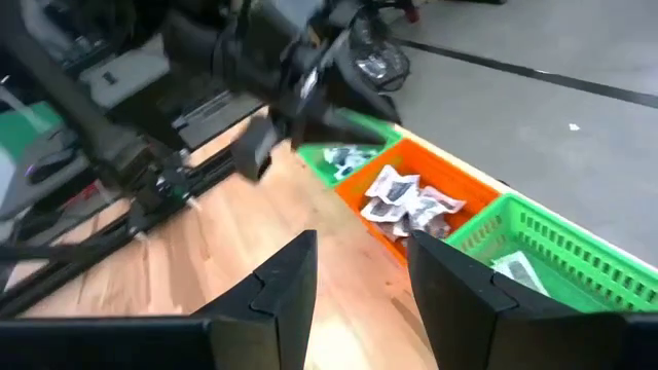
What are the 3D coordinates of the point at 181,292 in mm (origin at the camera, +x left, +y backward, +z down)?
(212, -457, 149)

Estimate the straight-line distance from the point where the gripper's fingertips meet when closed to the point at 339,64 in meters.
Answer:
0.21

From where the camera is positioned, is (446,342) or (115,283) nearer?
(446,342)

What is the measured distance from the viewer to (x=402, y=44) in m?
2.76

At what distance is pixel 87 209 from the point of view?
0.75 m

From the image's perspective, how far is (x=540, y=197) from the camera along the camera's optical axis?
1.29 m

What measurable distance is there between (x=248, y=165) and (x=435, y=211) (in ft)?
0.65

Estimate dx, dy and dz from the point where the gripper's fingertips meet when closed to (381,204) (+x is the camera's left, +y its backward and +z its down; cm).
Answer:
(-4.3, -27.5, 0.4)

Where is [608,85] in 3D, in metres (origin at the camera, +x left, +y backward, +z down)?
(-1.300, -1.570, -0.471)

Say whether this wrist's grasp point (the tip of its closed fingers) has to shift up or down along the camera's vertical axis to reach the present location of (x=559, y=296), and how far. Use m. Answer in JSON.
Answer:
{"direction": "down", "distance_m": 0.074}

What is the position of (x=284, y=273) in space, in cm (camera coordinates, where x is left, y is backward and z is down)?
(1.1, -7.4, 2.0)

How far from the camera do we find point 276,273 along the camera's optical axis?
0.241 ft

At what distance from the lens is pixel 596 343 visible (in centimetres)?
3.8

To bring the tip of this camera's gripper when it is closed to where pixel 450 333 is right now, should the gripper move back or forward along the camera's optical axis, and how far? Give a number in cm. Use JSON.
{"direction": "back", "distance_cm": 3.4}

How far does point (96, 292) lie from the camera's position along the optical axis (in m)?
0.53

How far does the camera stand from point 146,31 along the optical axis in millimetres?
263

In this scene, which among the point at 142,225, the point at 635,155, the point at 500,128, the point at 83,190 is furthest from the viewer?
the point at 500,128

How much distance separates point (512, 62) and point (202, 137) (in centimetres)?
243.9

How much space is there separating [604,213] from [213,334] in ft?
4.83

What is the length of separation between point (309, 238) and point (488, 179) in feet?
1.12

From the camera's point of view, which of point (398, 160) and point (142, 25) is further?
point (398, 160)

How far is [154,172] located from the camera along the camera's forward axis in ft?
1.94

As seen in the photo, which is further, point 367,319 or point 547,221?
point 367,319

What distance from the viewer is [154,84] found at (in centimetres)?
81.7

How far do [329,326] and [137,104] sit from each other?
75.2cm

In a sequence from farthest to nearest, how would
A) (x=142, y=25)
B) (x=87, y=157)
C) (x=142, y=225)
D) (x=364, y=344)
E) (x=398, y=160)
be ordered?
(x=142, y=225)
(x=87, y=157)
(x=398, y=160)
(x=364, y=344)
(x=142, y=25)

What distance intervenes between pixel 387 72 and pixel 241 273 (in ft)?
6.14
